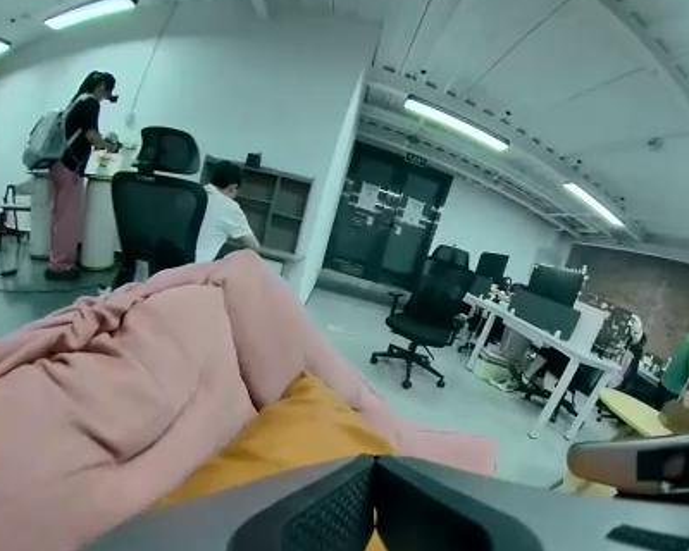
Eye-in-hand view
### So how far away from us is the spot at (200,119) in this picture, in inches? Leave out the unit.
76.1

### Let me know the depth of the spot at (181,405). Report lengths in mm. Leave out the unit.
173

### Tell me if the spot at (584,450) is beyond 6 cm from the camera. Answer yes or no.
yes

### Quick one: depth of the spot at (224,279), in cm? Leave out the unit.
35.5

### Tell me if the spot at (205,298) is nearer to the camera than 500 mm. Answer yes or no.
yes

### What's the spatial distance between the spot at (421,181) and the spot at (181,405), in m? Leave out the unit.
4.827

